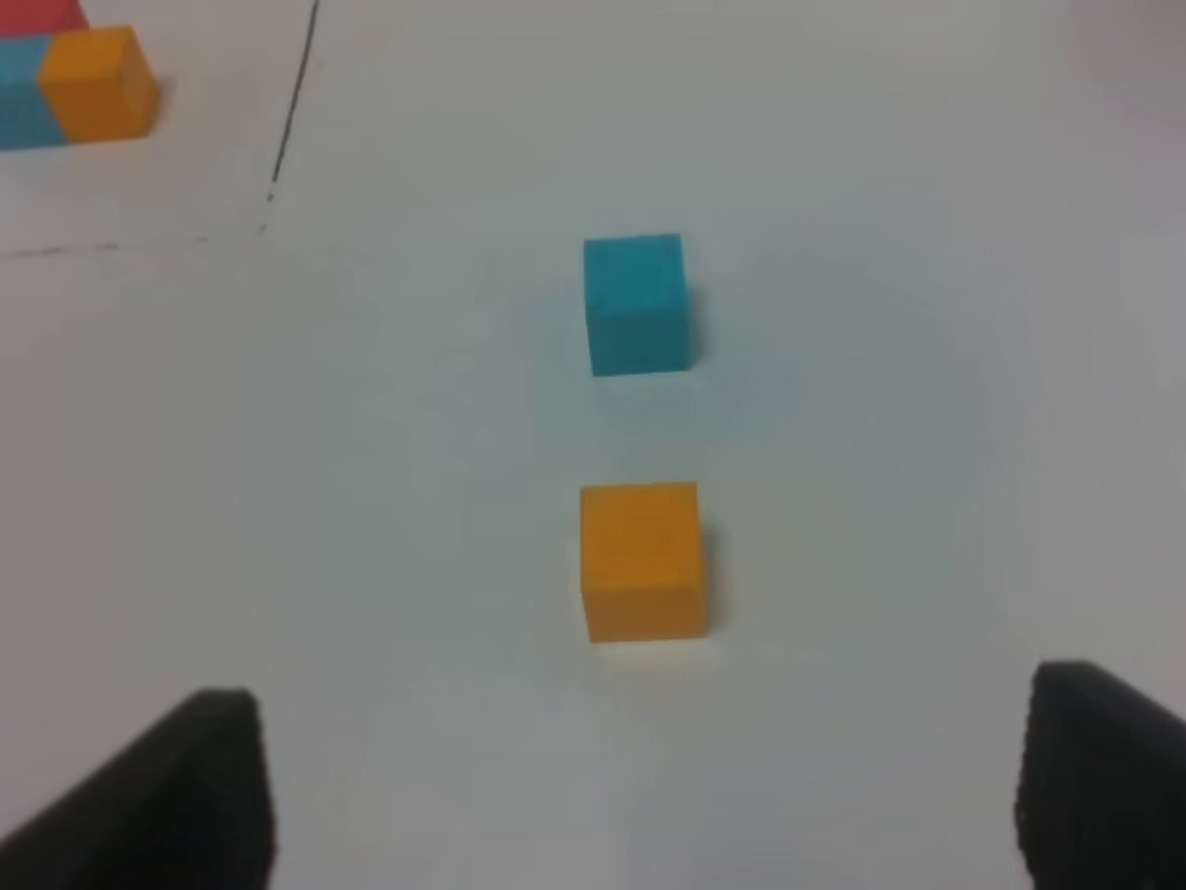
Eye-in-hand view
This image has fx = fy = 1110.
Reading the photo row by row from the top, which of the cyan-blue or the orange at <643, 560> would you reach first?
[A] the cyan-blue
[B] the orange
[A] the cyan-blue

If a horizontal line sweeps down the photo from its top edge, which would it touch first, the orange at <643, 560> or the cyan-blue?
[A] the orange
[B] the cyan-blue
[B] the cyan-blue

